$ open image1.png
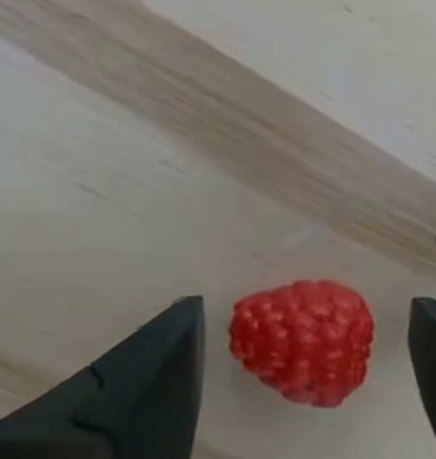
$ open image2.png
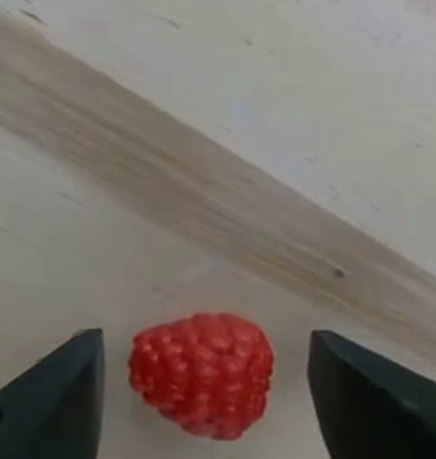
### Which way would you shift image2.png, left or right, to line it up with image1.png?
Right.

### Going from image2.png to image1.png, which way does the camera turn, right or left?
Left.

